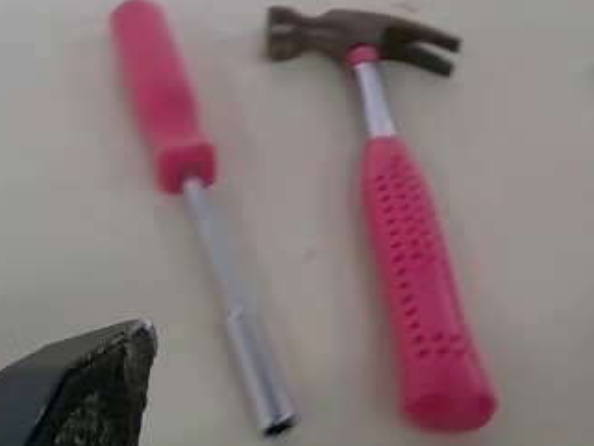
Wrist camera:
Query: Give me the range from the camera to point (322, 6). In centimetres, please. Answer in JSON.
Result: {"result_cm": 29.9}
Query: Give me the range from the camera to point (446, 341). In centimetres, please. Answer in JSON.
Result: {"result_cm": 17.3}
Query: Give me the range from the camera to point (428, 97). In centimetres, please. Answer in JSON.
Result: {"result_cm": 26.1}
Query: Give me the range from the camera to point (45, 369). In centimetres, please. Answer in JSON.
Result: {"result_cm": 7.7}
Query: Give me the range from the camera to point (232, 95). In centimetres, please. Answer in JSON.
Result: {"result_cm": 25.3}
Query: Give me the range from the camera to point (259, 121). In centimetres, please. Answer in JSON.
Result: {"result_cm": 24.5}
